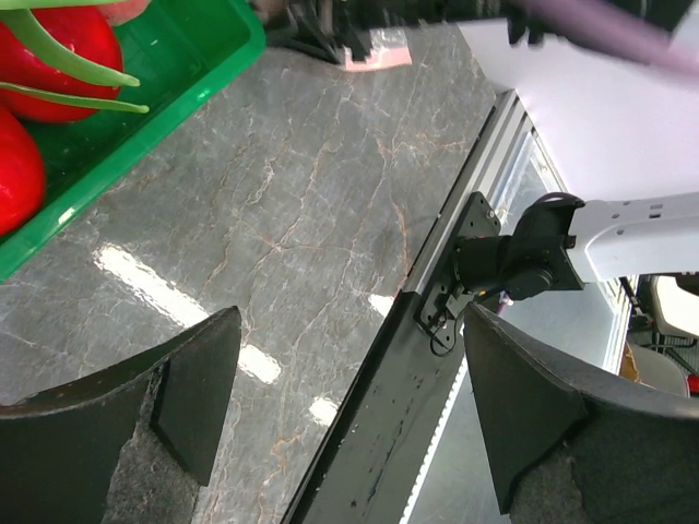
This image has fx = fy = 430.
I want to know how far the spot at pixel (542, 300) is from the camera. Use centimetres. 65.2 cm from the camera.
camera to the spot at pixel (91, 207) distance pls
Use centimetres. That's 26.7 cm.
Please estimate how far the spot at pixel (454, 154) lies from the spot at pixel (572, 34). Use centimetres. The distance is about 30.5 cm.
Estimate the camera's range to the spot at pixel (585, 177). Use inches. Around 28.0 in.
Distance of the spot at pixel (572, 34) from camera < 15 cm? no
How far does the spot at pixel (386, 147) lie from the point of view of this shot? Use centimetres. Estimated at 44.9 cm.
